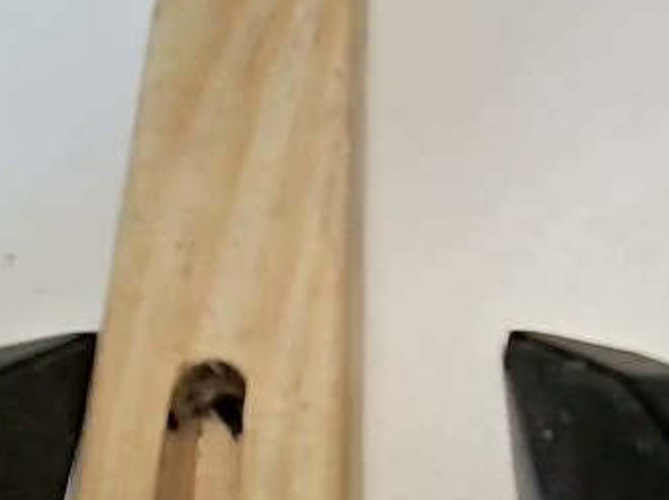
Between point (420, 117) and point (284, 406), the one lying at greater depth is point (420, 117).
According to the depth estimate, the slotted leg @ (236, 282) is 8.6 centimetres from the camera.
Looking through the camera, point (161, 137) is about 9.7 centimetres away.
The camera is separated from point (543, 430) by 8.4 centimetres.
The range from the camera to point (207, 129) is 9.8 centimetres.
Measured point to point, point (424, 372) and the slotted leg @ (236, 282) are 3.5 centimetres apart.
